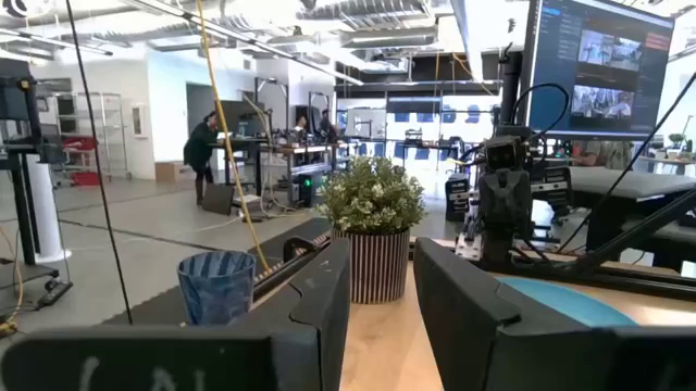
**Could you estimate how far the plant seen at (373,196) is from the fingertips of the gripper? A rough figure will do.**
0.43 m.

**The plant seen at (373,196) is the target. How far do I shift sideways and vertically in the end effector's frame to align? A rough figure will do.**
Right: 0.02 m, down: 0.13 m.

